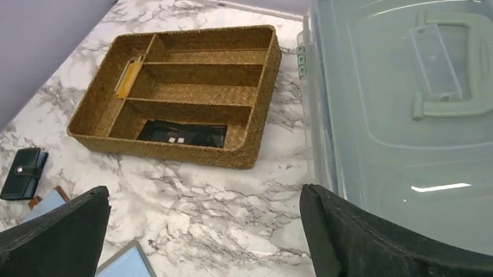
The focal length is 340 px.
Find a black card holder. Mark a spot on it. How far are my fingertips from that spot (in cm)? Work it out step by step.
Where the fingertips would meet: at (206, 193), depth ≈ 14.9 cm
Black card holder: at (28, 163), depth ≈ 66.7 cm
Ahead = object depth − fingertip depth = 66.7 − 14.9 = 51.8 cm
Right of the fingertips ≈ -37.4 cm
Down from the fingertips ≈ 1.1 cm
Total distance = √(ahead² + right² + down²) = √(51.8² + (-37.4)² + 1.1²) = 63.9 cm
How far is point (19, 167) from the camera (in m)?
0.67
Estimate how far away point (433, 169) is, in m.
0.25
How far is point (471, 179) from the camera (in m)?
0.24
